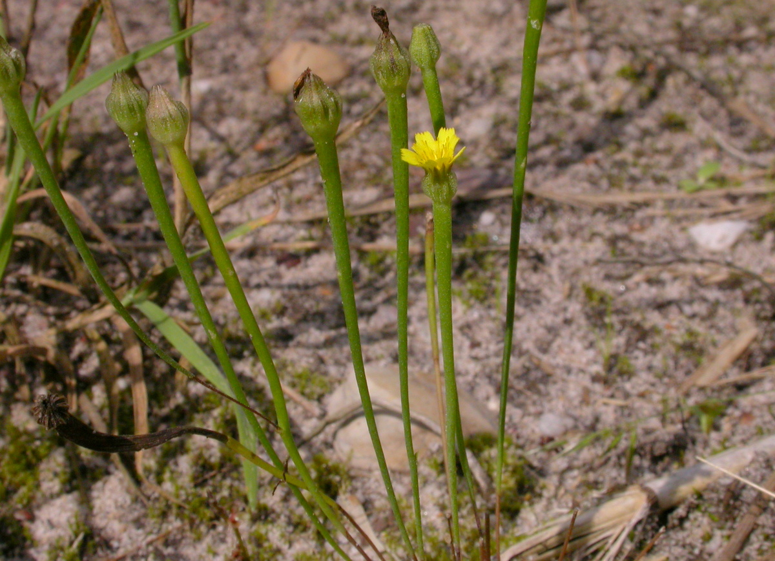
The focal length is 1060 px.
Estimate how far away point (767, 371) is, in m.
0.283
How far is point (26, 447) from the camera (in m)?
0.261
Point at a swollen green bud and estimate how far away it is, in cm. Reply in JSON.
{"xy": [389, 58], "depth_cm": 16.5}
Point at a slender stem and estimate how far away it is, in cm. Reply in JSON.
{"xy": [210, 329], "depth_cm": 18.9}
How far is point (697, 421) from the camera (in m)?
0.274
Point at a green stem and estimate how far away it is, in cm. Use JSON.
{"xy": [400, 275], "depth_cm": 18.4}
